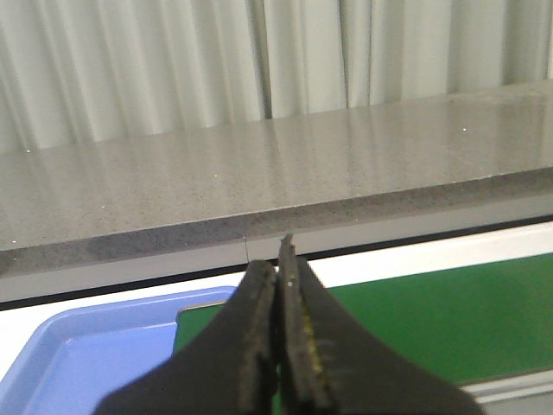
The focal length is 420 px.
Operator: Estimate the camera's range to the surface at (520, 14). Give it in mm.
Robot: Maybe 1255 millimetres.
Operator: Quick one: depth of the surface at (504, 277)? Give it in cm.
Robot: 46.0 centimetres or so.
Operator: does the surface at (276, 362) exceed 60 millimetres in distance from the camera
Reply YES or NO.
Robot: YES
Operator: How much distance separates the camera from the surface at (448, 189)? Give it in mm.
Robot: Estimated at 641 millimetres.
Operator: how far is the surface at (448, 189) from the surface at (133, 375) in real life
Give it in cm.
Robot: Looks like 49.4 centimetres.
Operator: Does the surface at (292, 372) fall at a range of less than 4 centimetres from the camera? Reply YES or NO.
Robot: NO
